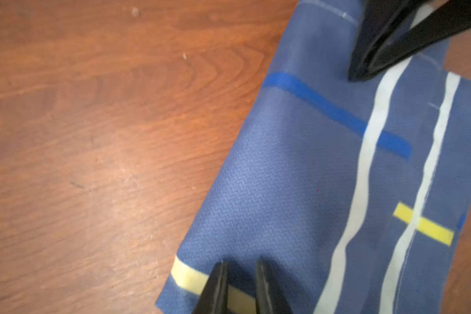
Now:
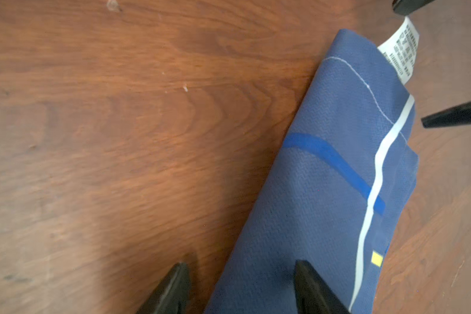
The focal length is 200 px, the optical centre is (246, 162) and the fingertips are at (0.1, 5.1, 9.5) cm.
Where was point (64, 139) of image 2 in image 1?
[105, 98]
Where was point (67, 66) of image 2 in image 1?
[108, 54]
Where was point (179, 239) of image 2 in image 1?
[180, 173]
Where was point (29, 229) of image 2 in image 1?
[84, 154]
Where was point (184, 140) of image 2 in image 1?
[184, 94]
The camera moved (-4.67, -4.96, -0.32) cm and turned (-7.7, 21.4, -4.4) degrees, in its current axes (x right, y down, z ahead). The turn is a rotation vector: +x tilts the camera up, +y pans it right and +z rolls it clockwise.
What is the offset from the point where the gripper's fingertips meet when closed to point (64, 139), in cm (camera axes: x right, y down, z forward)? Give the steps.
Same point in image 1: (105, 98)
Lens distortion: small
With the camera's turn undone = (105, 98) rotated by (7.7, -21.4, 4.4) degrees = (-68, 3)
Parallax in y = 3 − 139 = -136 px
Pixels from centre = 3 − 162 = -159 px
Depth = (focal length × move down − pixels from centre × move ahead) ÷ parallax = (200 × (-4.96) − (-159) × (-0.32)) ÷ (-136) = (-992 − 50.88) ÷ (-136) = -1042.88 ÷ (-136) = 7.7 cm
Right of the camera = (x − centre x) × depth ÷ focal length = (64 − 246) × 7.7 ÷ 200 = -7.0 cm
Down from the camera = (y − centre y) × depth ÷ focal length = (139 − 162) × 7.7 ÷ 200 = -0.9 cm
From the fingertips = (right, down, depth) − fingertips = (-7.0, -0.9, 7.7) − (0.1, 5.1, 9.5) = (-7.1, -6.0, -1.8) cm
Is that point where the fingertips would close? no
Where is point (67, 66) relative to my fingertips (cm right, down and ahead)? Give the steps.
Same point in image 1: (108, 54)
Lens distortion: small
With the camera's turn undone = (108, 54) rotated by (7.7, -21.4, 4.4) degrees = (-66, -74)
Parallax in y = -74 − 66 = -140 px
Pixels from centre = -74 − 162 = -236 px
Depth = (focal length × move down − pixels from centre × move ahead) ÷ parallax = (200 × (-4.96) − (-236) × (-0.32)) ÷ (-140) = (-992 − 75.52) ÷ (-140) = -1067.52 ÷ (-140) = 7.6 cm
Right of the camera ≈ -6.9 cm
Down from the camera ≈ -3.5 cm
From the fingertips = (right, down, depth) − fingertips = (-6.9, -3.5, 7.6) − (0.1, 5.1, 9.5) = (-7.0, -8.6, -1.9) cm
Is that point where the fingertips would close? no
